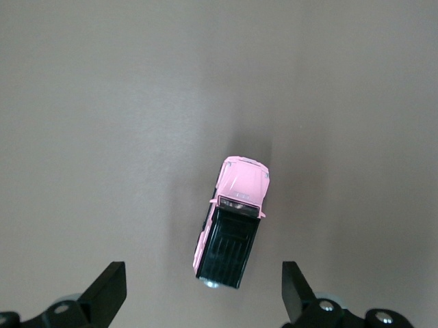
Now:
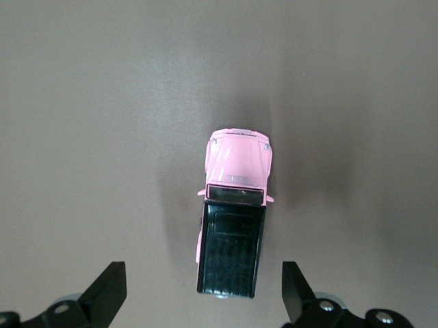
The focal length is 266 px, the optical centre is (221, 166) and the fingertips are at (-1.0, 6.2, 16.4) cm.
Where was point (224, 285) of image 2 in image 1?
[217, 275]
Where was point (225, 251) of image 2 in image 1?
[224, 248]
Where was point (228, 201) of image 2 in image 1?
[233, 210]
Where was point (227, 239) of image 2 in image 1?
[228, 239]
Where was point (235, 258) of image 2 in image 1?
[231, 255]
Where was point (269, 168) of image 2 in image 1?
[265, 191]
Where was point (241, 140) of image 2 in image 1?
[249, 167]
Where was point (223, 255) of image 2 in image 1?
[222, 251]
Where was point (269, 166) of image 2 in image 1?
[266, 190]
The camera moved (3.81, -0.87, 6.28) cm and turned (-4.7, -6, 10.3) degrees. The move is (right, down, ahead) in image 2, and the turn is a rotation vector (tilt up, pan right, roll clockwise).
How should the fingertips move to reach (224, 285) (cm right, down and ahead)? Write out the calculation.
Match in image 1: (217, 275)
Lens distortion: small
With the camera's turn undone = (217, 275) rotated by (4.7, 6, -10.3) degrees = (262, 248)
Disparity in x = 262 − 224 = 38 px
Pixels from centre = 262 − 221 = 41 px
Depth = (focal length × move right − pixels from centre × move ahead) ÷ disparity = (266 × 3.81 − 41 × 6.28) ÷ 38 = (1013.46 − 257.48) ÷ 38 = 755.98 ÷ 38 = 19.9 cm
Right of the camera = (x − centre x) × depth ÷ focal length = (224 − 221) × 19.9 ÷ 266 = 0.2 cm
Down from the camera = (y − centre y) × depth ÷ focal length = (285 − 166) × 19.9 ÷ 266 = 8.9 cm
From the fingertips = (right, down, depth) − fingertips = (0.2, 8.9, 19.9) − (-1.0, 6.2, 16.4) = (1.2, 2.7, 3.5) cm
Would closing now pinch that exact spot? no
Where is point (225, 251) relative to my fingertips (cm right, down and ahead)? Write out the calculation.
Match in image 1: (224, 248)
Lens distortion: small
With the camera's turn undone = (224, 248) rotated by (4.7, 6, -10.3) degrees = (264, 221)
Disparity in x = 264 − 225 = 39 px
Pixels from centre = 264 − 221 = 43 px
Depth = (focal length × move right − pixels from centre × move ahead) ÷ disparity = (266 × 3.81 − 43 × 6.28) ÷ 39 = (1013.46 − 270.04) ÷ 39 = 743.42 ÷ 39 = 19.1 cm
Right of the camera = (x − centre x) × depth ÷ focal length = (225 − 221) × 19.1 ÷ 266 = 0.3 cm
Down from the camera = (y − centre y) × depth ÷ focal length = (251 − 166) × 19.1 ÷ 266 = 6.1 cm
From the fingertips = (right, down, depth) − fingertips = (0.3, 6.1, 19.1) − (-1.0, 6.2, 16.4) = (1.3, -0.1, 2.7) cm
Would closing now pinch that exact spot? no
